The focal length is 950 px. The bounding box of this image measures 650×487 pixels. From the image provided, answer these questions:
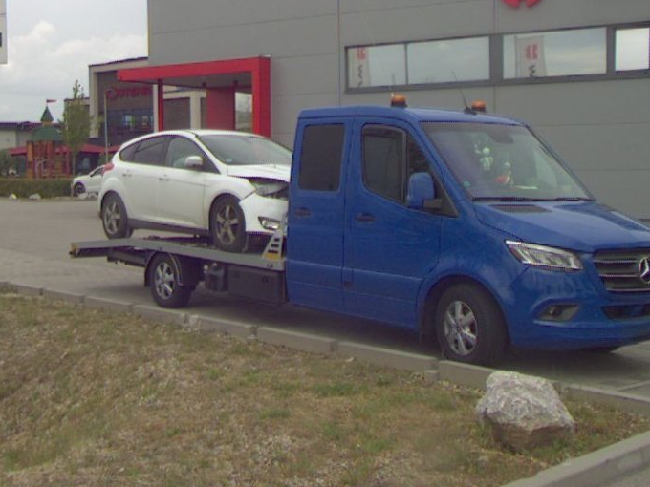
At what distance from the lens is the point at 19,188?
50.7 metres

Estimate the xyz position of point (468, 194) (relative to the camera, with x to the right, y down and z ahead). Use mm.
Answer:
(1159, -404, 8327)

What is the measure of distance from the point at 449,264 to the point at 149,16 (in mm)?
21423

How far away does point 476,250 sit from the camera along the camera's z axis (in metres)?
8.23

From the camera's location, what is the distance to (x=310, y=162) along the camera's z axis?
387 inches

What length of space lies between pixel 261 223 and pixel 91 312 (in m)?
2.38

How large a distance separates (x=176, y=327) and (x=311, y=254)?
5.69 feet

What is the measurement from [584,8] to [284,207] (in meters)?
14.7

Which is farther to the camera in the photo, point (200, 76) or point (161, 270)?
point (200, 76)

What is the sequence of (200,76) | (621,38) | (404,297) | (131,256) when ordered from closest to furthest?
(404,297) < (131,256) < (621,38) < (200,76)

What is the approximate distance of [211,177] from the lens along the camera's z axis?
1104cm

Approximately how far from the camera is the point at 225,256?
10.6 metres

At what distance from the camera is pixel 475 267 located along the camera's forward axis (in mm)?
8175

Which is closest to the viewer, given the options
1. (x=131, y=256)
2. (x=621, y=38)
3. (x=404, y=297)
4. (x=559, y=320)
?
(x=559, y=320)

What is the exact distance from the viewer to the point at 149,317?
425 inches

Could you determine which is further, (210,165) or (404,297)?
(210,165)

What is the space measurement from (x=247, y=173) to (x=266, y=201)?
1.75 ft

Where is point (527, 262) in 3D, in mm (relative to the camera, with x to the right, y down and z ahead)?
(1535, 130, 7927)

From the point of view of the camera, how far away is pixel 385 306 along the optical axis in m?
8.99

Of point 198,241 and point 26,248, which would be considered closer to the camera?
point 198,241

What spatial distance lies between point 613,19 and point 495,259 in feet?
53.0

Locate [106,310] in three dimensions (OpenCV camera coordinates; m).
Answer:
(-2.66, 0.80, 11.37)

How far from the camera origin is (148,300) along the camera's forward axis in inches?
473
